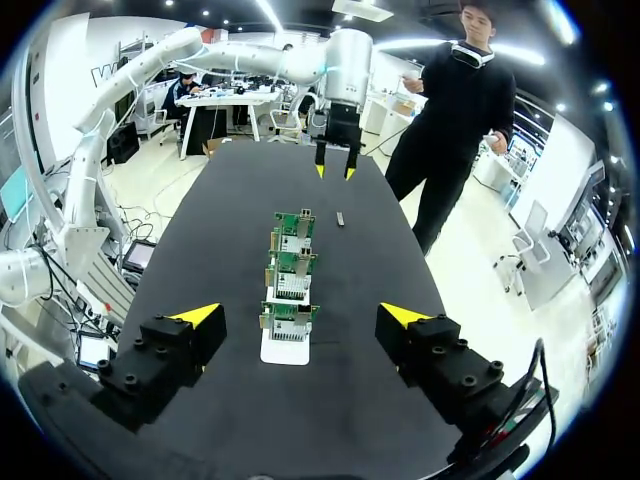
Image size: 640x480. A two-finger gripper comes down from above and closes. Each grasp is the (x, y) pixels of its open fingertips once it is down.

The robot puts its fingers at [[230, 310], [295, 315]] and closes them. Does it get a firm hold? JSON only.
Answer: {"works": false, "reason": "finger_hits_object"}

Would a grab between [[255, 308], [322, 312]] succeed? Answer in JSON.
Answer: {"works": true}

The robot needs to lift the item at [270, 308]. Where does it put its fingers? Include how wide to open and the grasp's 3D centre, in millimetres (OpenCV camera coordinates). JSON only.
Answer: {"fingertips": [[252, 307], [325, 319]], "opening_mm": 88, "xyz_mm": [-23, 96, 238]}

